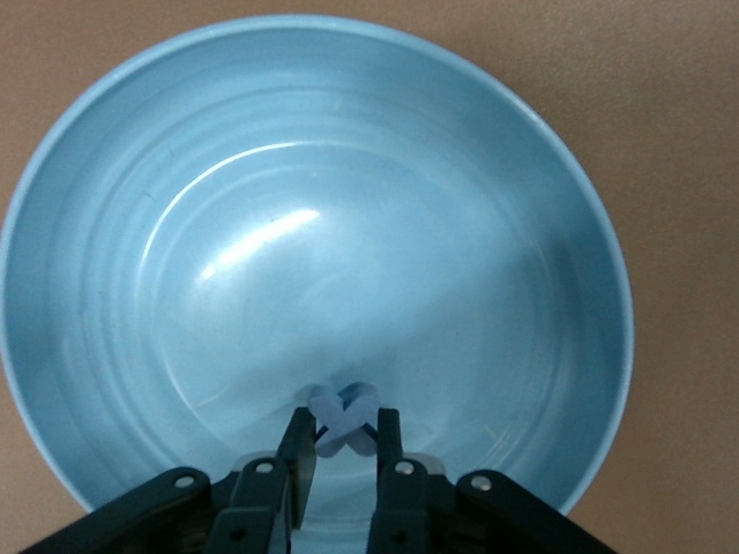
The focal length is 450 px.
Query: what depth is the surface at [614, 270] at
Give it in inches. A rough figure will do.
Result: ~5 inches
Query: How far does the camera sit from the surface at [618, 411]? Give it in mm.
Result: ~135 millimeters
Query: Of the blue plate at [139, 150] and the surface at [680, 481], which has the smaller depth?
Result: The blue plate at [139, 150]
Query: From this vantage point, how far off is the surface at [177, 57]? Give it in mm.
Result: ~120 millimeters
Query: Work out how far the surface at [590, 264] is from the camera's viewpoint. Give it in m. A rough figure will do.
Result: ~0.13 meters
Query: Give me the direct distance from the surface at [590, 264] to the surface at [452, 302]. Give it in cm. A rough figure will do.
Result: ~5 centimeters
